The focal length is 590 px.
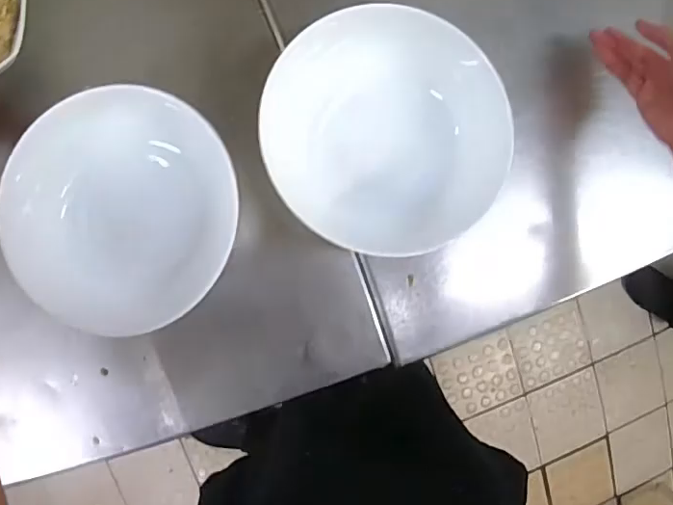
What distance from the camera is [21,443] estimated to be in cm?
48.4

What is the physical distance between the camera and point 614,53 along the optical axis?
45.8 centimetres

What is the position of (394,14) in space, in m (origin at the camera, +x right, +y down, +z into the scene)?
(0.045, -0.172, 0.404)

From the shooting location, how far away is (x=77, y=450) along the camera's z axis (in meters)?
0.486

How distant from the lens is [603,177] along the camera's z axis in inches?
21.03

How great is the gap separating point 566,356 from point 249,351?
1074 millimetres

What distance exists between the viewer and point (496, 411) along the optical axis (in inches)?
53.21

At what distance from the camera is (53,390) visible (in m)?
0.486

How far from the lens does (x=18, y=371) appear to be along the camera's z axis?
1.597 feet

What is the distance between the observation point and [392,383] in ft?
2.748

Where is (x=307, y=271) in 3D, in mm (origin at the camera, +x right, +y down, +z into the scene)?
(-25, 16, 505)

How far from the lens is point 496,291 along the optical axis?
110.1 centimetres

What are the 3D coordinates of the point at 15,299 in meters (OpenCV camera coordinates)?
(-0.295, 0.041, 0.489)
